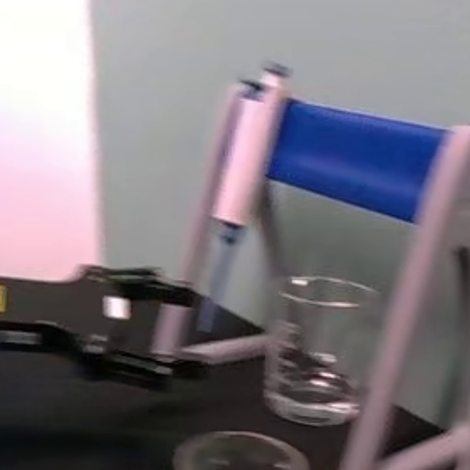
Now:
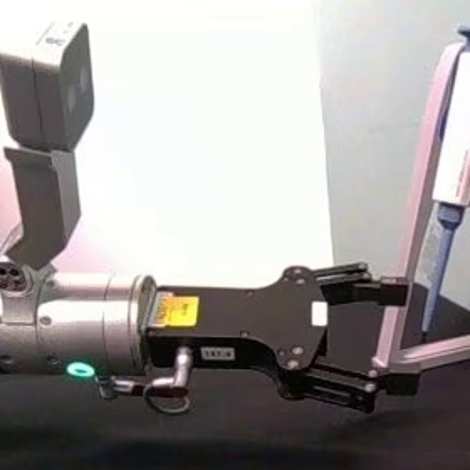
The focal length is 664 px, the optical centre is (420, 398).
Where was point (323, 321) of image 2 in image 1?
[118, 314]
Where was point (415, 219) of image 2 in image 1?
[198, 232]
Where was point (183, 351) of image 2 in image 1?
out of view
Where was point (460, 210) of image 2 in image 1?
[238, 229]
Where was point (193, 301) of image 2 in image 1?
[0, 289]
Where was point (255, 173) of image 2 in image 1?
[17, 165]
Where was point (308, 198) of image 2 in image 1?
[75, 197]
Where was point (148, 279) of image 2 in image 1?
out of view
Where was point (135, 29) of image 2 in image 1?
out of view
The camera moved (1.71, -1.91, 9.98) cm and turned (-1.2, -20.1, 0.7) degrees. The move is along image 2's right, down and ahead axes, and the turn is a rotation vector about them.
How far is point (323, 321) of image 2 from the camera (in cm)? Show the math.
In image 1: (118, 314)
Lens distortion: small
With the camera's turn undone = (118, 314) rotated by (1.2, 20.1, -0.7) degrees = (368, 310)
Parallax in x = 368 − 323 = 45 px
Pixels from centre = 368 − 420 = -52 px
Depth = (focal length × move right − pixels from centre × move ahead) ÷ parallax = (664 × 1.71 − (-52) × 9.98) ÷ 45 = (1135.44 − (-518.96)) ÷ 45 = 1654.4 ÷ 45 = 36.8 cm
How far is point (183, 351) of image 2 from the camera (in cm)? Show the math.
In image 1: out of view, so can't triangulate
Estimated depth ≈ 35.1 cm
